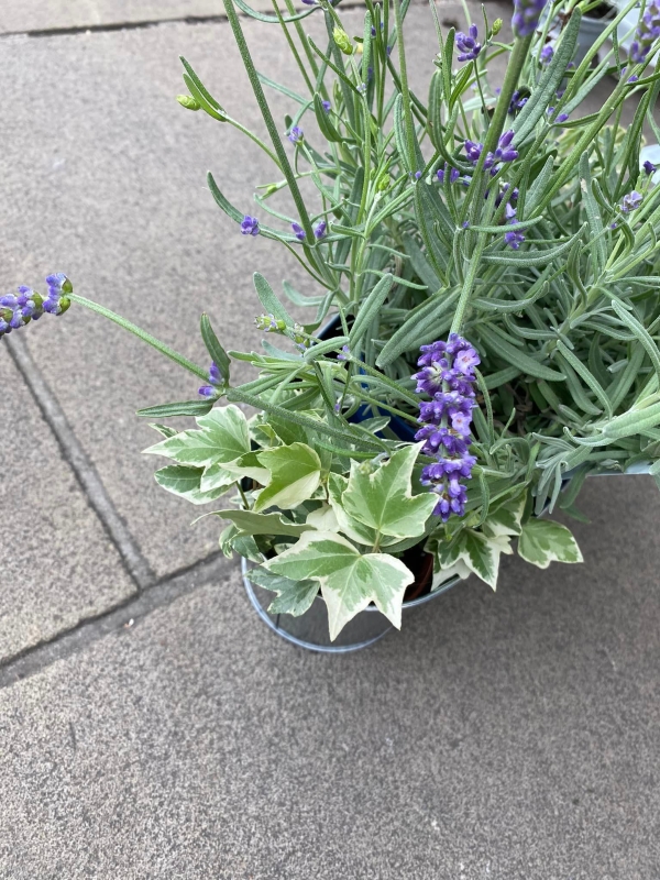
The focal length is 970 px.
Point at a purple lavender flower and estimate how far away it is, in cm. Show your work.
Position in the image: (448, 419)
Edge pixels: (446, 520), (450, 336)
Span in pixels = sqrt((450 - 446)**2 + (520 - 336)**2) = 184 px
True span ~ 6.7 cm
Distance = focal length * true span / span in pixels = 970 * 6.7 / 184 = 35.3 cm
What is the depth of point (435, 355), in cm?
35.1
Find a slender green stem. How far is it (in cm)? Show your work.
Position in the image: (496, 128)
Edge pixels: (461, 220), (525, 37)
Span in pixels = sqrt((525 - 461)**2 + (220 - 37)**2) = 194 px
True span ~ 6.1 cm
Distance = focal length * true span / span in pixels = 970 * 6.1 / 194 = 30.5 cm
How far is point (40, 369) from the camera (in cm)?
64.9
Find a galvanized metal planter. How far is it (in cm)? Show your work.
Position in the image: (363, 620)
Edge pixels: (277, 634), (647, 472)
Span in pixels = sqrt((647 - 277)**2 + (634 - 472)**2) = 404 px
True span ~ 22.9 cm
Distance = focal length * true span / span in pixels = 970 * 22.9 / 404 = 55.0 cm
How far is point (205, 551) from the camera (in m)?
0.592
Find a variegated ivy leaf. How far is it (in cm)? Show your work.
Position in the image: (345, 576)
Edge pixels: (281, 553), (403, 600)
Span in pixels = sqrt((403 - 281)**2 + (600 - 553)**2) = 131 px
True span ~ 5.4 cm
Distance = focal length * true span / span in pixels = 970 * 5.4 / 131 = 40.0 cm
